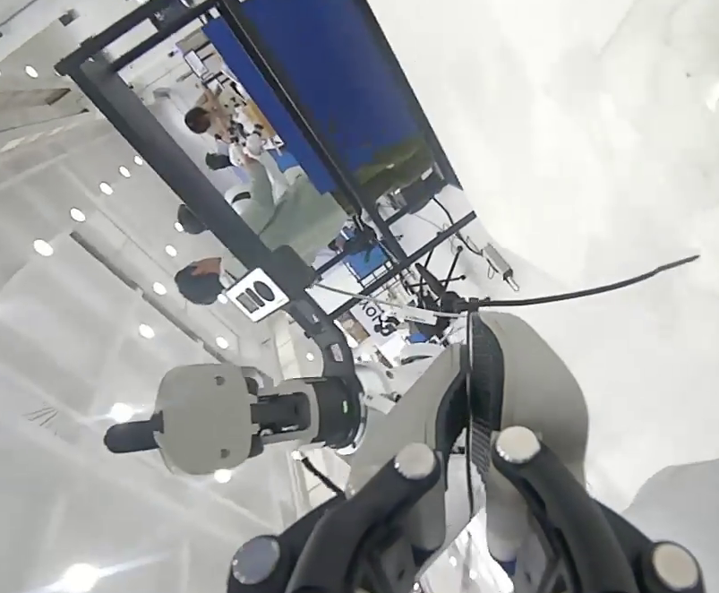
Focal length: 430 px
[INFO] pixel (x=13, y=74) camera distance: 5795 mm.
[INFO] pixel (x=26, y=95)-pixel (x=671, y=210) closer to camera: Pixel (x=671, y=210).
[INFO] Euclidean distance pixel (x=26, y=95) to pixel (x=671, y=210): 7322 mm.
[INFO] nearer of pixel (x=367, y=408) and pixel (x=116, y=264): Pixel (x=367, y=408).
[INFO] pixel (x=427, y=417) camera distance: 96 mm.
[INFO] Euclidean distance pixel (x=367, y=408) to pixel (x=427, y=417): 255 mm.
